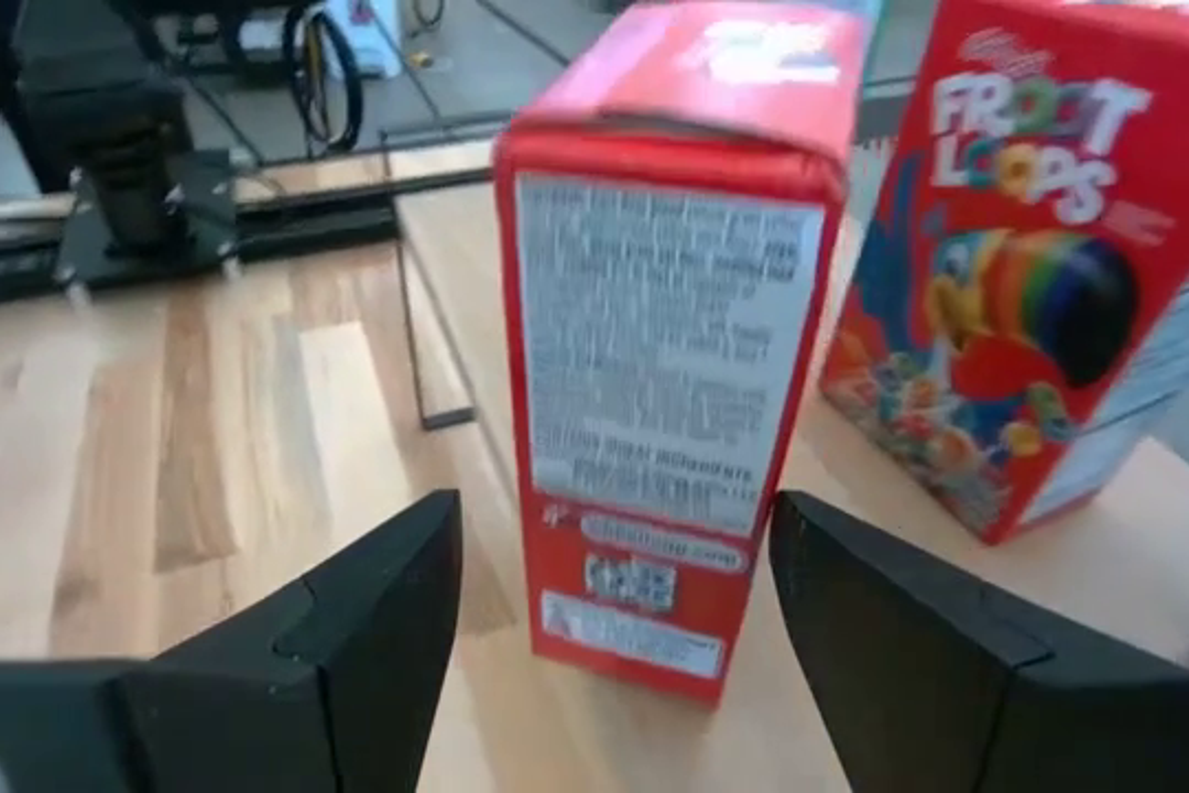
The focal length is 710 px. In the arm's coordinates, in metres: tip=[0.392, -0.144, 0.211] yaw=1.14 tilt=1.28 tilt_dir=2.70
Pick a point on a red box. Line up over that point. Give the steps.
Red box: at (1046, 296)
Going straight down, the gripper lands: below the picture
Offset right in the picture ~ 0.099 m
Offset up in the picture ~ 0.062 m
Picture right, in the arm's axes = (cos(yaw), sin(yaw)) = (cos(1.14), sin(1.14)) = (0.418, 0.909)
Picture up, in the arm's axes = (-sin(yaw), cos(yaw)) = (-0.909, 0.418)
Move = offset right * picture right + offset up * picture up = 0.099 * (0.418, 0.909) + 0.062 * (-0.909, 0.418) = (-0.015, 0.116) m
Goal = tip + move = (0.392, -0.144) + (-0.015, 0.116) = (0.377, -0.028) m
Length of the move = sqrt((-0.015)**2 + 0.116**2) = 0.117 m
Already lined up (within 0.02 m)? 0.117 >= 0.02, so no
